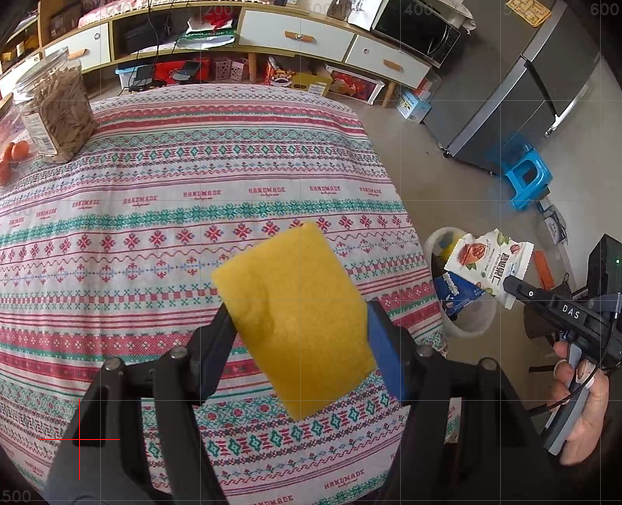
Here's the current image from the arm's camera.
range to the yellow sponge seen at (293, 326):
0.100m
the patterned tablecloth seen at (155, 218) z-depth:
0.202m
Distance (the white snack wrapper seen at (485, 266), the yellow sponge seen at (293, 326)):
0.231m
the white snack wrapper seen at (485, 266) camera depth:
0.203m
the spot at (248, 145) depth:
0.278m
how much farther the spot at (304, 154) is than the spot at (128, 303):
0.133m
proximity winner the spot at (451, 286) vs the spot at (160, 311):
the spot at (160, 311)
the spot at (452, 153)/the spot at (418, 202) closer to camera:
the spot at (418, 202)
